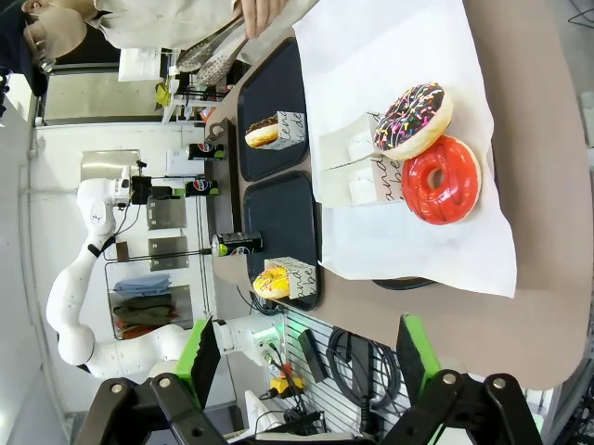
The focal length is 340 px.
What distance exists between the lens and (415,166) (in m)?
0.310

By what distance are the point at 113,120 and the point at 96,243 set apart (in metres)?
2.839

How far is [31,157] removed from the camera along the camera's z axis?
8.913 feet

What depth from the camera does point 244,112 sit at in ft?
2.557

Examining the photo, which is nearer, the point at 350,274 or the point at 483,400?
the point at 483,400

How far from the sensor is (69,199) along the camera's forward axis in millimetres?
2963

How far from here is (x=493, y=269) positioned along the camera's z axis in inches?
10.36

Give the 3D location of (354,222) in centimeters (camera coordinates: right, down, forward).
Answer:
(8.2, -1.3, 44.0)

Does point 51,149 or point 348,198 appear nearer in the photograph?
point 348,198

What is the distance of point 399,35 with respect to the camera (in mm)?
338

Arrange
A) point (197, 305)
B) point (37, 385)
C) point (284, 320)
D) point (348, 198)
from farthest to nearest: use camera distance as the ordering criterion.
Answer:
point (197, 305) → point (37, 385) → point (284, 320) → point (348, 198)

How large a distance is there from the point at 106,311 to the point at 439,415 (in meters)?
3.806

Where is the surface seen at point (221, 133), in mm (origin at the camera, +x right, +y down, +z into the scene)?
(-196, -277, 898)

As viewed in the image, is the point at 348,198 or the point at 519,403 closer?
the point at 519,403

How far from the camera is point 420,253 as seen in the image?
34.8 centimetres

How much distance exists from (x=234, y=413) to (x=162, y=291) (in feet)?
5.347

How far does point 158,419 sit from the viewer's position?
0.291 feet

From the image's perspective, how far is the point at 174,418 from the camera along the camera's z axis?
0.077 meters

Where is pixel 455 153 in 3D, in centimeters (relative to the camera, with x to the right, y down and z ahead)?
(14.7, -7.2, 27.5)

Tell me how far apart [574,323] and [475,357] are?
0.403ft

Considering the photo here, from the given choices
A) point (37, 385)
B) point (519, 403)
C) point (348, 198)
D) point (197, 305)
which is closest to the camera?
point (519, 403)

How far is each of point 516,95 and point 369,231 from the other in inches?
9.50

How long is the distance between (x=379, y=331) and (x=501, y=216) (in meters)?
0.263
